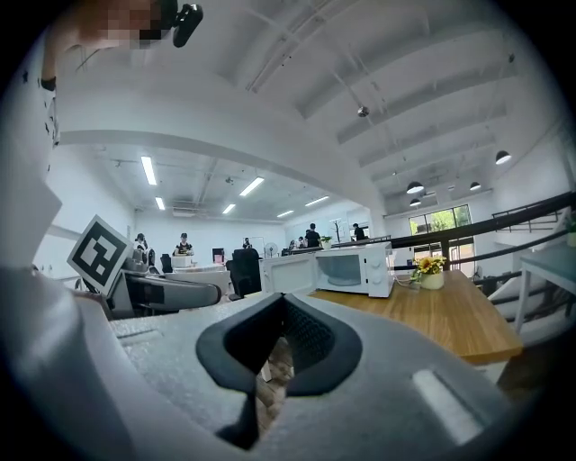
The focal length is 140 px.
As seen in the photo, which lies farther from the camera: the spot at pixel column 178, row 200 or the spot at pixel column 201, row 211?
spot at pixel column 201, row 211
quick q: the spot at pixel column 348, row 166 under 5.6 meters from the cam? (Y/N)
Y
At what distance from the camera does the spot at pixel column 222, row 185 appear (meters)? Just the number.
4.32
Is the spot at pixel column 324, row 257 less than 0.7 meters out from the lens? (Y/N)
N
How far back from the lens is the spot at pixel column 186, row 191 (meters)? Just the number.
4.23
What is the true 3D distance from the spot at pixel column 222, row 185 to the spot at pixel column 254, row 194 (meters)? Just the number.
1.32
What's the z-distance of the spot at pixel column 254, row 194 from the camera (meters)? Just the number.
5.27
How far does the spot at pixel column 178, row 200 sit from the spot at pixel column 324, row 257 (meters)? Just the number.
6.19
